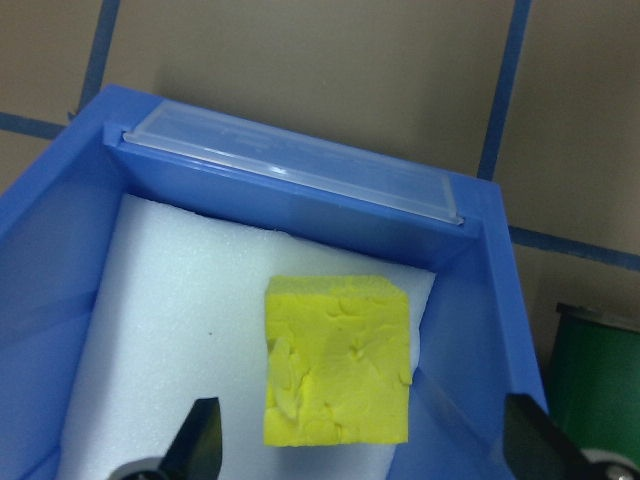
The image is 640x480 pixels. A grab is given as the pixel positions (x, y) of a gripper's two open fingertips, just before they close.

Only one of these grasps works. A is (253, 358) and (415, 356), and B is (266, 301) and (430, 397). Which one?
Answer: A

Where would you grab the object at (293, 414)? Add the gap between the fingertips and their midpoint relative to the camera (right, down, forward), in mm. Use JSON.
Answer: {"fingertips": [[312, 253], [352, 446]], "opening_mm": 89, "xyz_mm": [4, 49, 207]}

